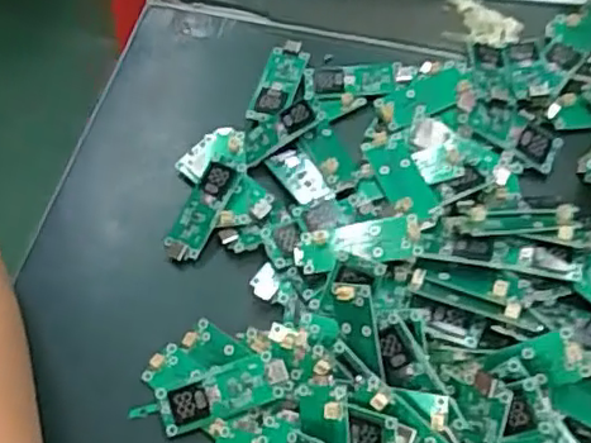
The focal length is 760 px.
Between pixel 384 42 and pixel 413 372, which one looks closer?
pixel 413 372

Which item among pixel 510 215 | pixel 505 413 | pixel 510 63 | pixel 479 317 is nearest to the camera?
pixel 505 413

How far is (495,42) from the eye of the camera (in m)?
0.386

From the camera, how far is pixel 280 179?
348 millimetres

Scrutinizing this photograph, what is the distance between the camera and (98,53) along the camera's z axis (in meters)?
1.517

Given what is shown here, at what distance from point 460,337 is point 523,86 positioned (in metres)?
0.131

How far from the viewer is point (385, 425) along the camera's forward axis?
0.861 ft

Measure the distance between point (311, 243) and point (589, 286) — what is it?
0.365 feet

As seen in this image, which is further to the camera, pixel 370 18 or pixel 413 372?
pixel 370 18

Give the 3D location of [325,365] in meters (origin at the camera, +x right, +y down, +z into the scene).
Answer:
(0.011, 0.054, 0.288)

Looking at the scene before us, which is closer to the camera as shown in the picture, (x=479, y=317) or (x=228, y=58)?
(x=479, y=317)

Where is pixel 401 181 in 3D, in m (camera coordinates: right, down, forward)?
(0.047, -0.018, 0.339)

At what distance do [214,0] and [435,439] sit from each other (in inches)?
10.19

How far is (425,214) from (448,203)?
0.036ft

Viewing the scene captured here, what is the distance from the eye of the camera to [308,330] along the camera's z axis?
30.0 centimetres

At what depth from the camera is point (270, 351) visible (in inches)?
11.88

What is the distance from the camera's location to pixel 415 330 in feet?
0.927

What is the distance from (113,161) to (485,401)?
0.675ft

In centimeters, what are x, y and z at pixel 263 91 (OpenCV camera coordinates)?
(-1.5, -6.3, 37.0)

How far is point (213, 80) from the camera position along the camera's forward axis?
1.243 feet

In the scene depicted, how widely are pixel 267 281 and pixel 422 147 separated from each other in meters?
0.094

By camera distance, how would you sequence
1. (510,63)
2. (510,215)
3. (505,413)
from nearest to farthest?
(505,413), (510,215), (510,63)

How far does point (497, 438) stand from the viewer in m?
0.265
